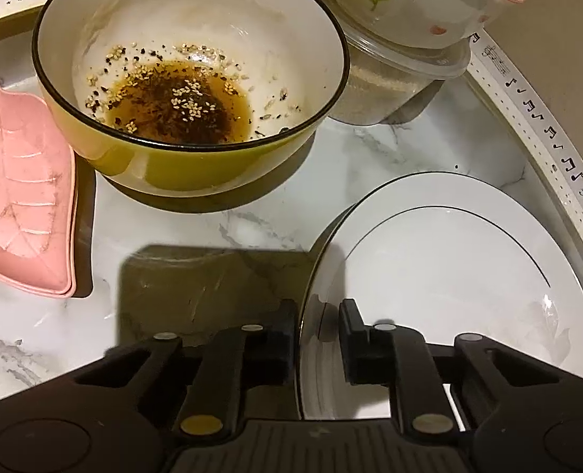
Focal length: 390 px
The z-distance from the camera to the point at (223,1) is 17 cm.
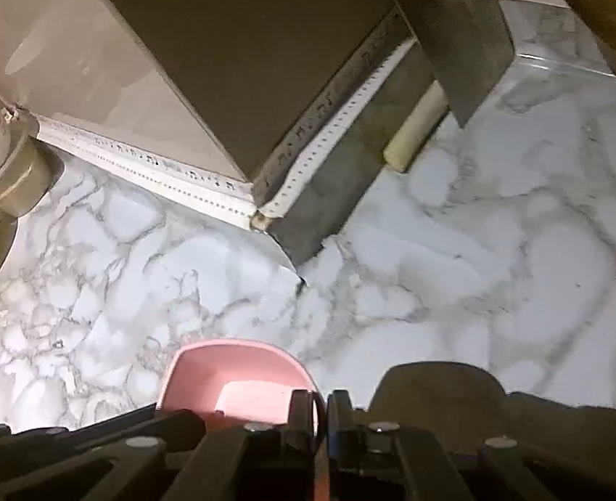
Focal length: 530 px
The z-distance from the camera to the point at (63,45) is 30 cm.
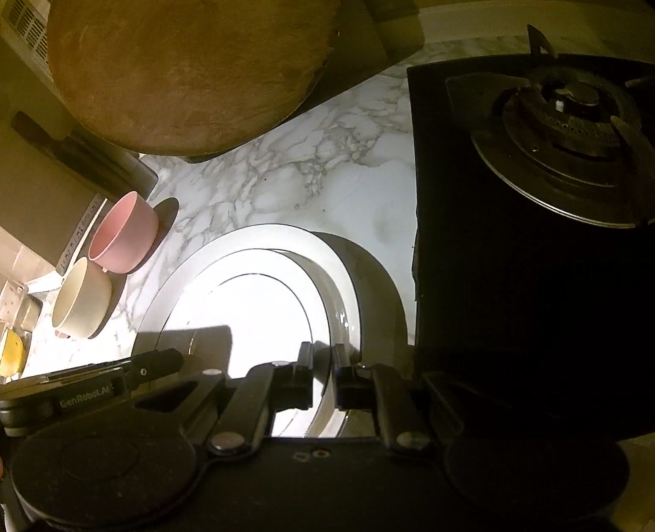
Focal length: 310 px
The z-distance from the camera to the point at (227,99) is 35 cm.
